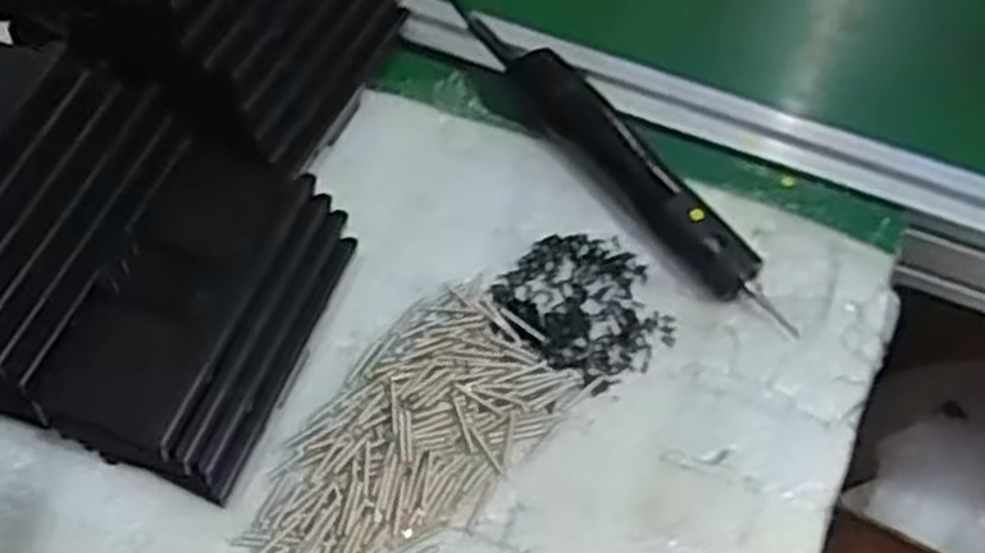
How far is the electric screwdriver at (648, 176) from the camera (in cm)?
61.9
